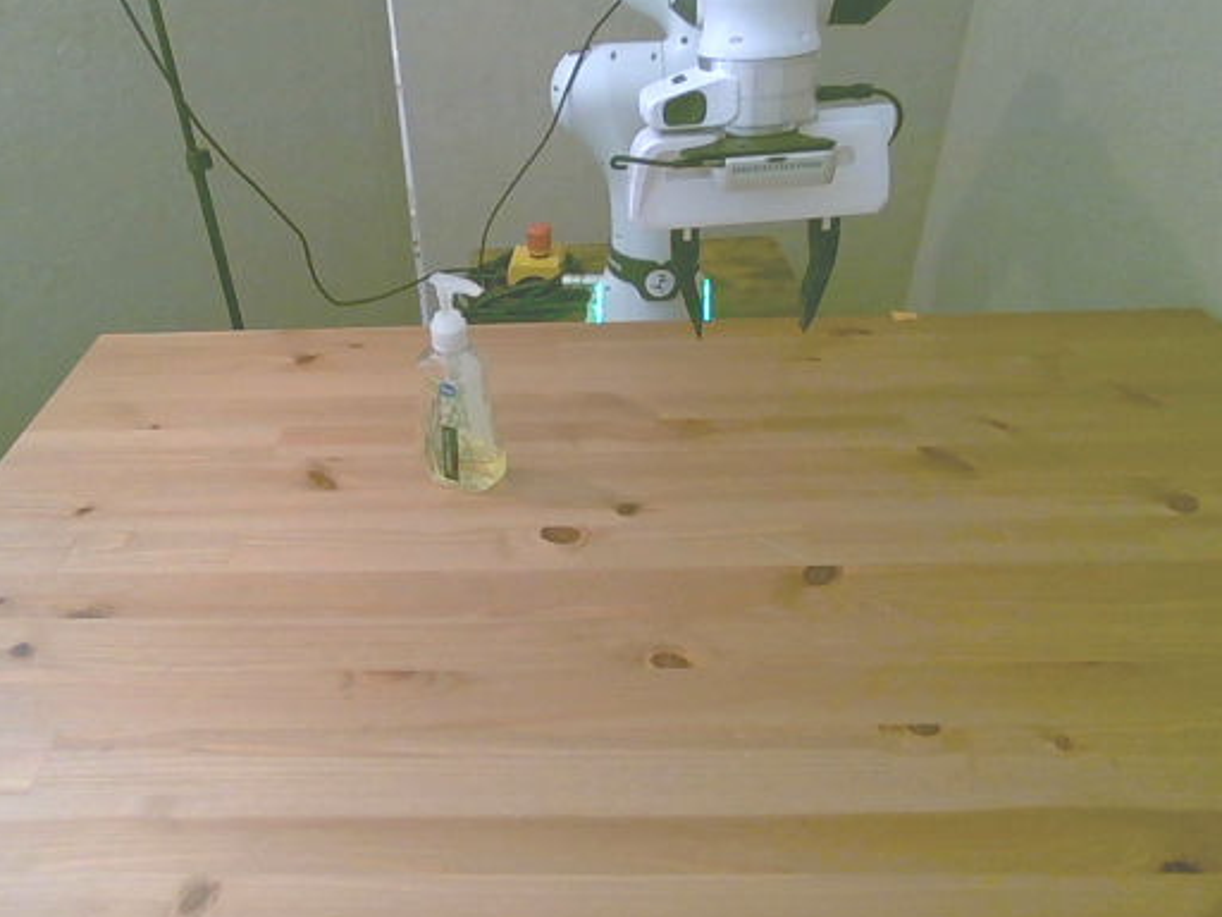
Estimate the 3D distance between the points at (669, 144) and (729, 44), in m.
0.078
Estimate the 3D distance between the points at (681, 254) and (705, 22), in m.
0.170
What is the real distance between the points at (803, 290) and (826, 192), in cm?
8.5
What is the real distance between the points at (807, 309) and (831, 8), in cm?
22.9
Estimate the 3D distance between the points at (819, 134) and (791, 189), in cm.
4.4
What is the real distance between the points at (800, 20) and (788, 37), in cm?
1.4
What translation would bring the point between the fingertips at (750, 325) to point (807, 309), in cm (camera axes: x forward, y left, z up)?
-2.0, -4.1, 1.2
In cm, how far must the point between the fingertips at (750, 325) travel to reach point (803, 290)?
5.0
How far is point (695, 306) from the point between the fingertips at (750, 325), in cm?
5.4
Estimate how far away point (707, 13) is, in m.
0.657
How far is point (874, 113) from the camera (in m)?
0.690
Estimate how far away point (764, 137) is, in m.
0.685
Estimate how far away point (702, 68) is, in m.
0.673
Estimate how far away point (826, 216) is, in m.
0.723
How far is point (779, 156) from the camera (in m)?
0.698
